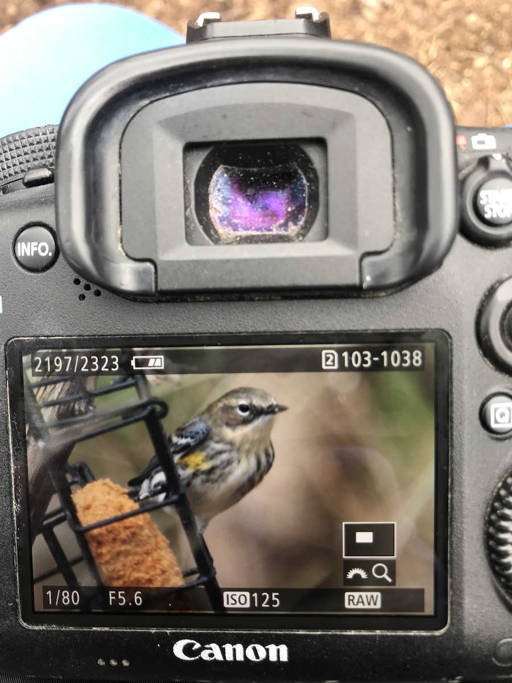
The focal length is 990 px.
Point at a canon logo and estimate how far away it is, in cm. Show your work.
Location: (228, 652)
Endpoints: (173, 649), (287, 653)
Size in the image = sqrt((287 - 173)^2 + (653 - 649)^2) = 114 px
Real size ≈ 1.8 cm
Distance from the camera = focal length * real size / size in the image = 990 * 1.8 / 114 = 15.6 cm
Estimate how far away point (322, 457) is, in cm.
15.0
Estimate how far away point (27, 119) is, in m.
0.204
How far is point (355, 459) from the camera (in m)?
0.150
